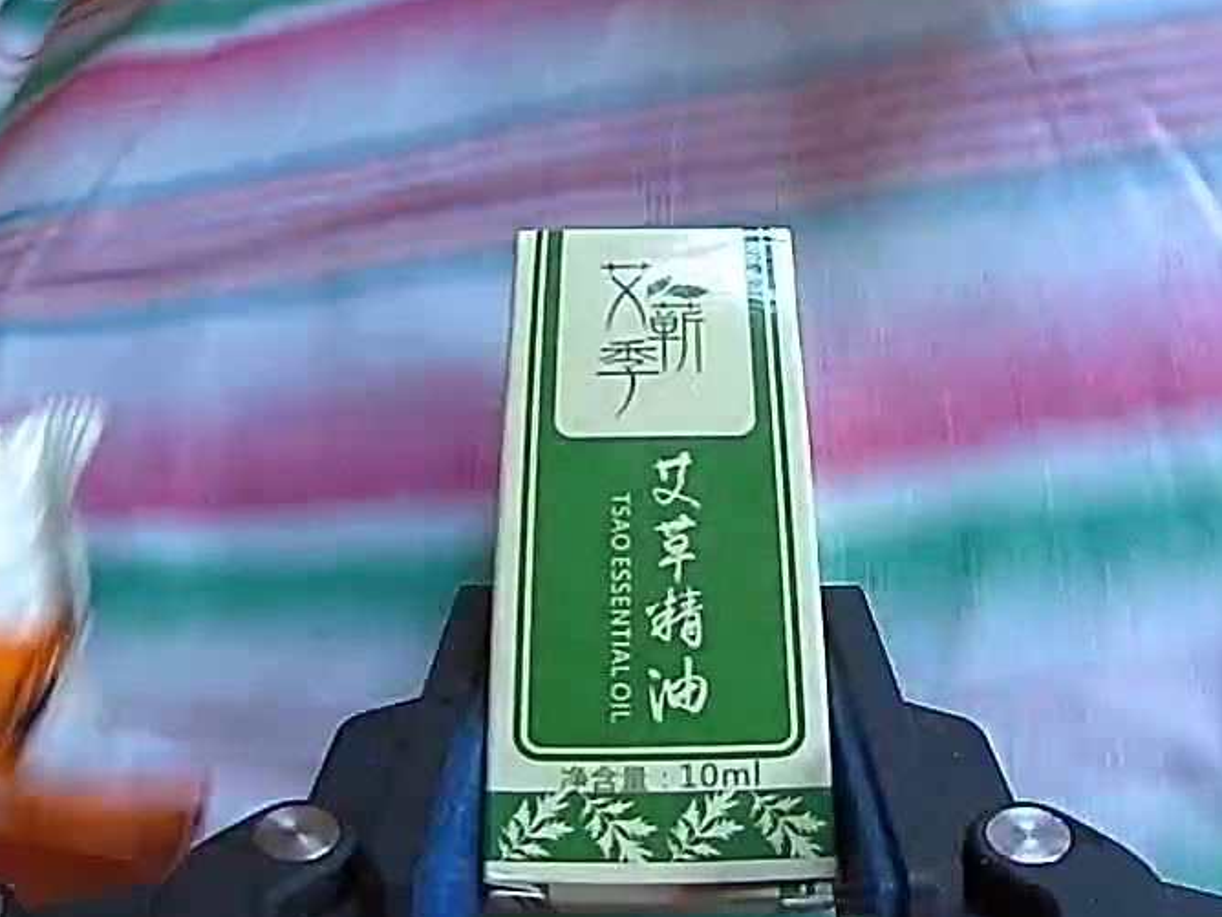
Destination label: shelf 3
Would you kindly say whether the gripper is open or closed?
Closed around an item

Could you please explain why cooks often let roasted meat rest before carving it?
Resting helps the meat keep more of its juices when it is cut.

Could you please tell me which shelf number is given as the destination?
The destination is shelf 3.

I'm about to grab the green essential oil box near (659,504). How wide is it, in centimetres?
3.0 centimetres

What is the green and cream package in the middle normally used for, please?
Holding a bottle of essential oil

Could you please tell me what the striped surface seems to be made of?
It seems to be made of fabric.

